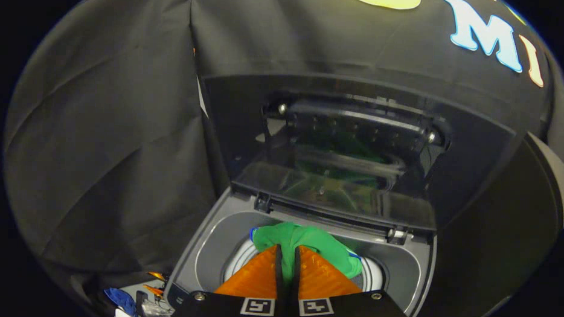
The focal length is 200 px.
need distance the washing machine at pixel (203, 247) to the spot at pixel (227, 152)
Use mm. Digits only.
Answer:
173
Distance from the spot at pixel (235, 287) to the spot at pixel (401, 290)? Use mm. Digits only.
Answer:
289
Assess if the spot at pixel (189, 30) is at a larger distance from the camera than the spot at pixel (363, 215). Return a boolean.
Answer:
true
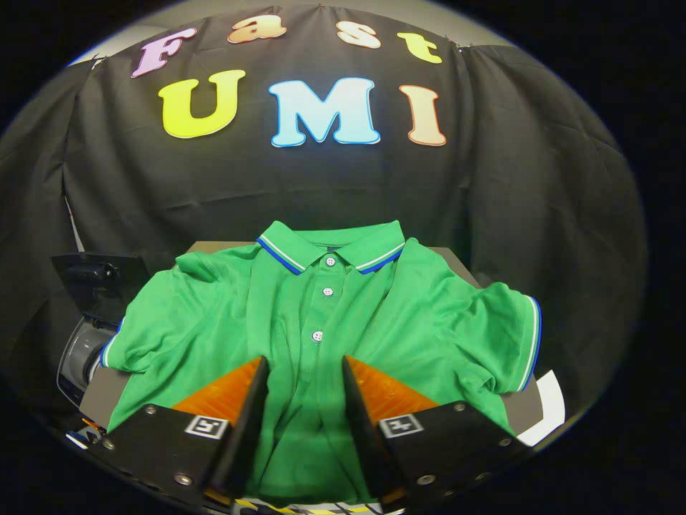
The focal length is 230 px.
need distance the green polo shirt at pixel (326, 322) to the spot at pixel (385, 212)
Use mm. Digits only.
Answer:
727
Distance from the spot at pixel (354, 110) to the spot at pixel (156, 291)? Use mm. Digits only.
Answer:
781
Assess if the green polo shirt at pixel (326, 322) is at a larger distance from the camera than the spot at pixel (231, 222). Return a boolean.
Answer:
false
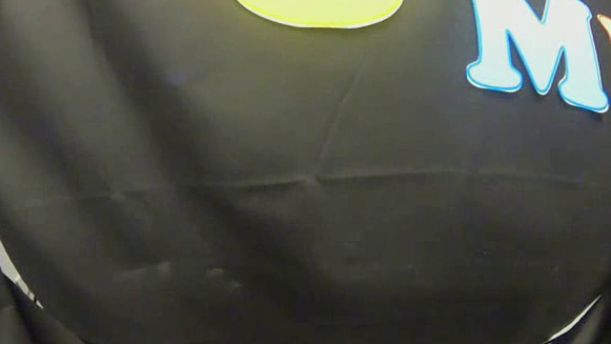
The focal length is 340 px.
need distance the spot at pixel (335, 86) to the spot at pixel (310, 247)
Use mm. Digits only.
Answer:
316
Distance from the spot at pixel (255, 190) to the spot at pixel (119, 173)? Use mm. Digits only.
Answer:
220
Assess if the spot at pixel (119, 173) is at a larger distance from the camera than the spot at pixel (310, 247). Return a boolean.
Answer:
false
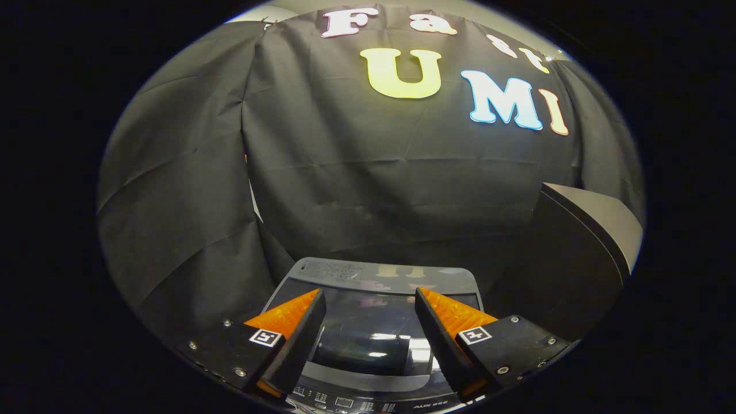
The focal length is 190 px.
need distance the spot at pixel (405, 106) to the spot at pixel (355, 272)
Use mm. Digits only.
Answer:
639
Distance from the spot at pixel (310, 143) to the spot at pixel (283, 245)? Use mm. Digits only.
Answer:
484
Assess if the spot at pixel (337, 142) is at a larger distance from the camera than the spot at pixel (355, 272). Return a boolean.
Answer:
true
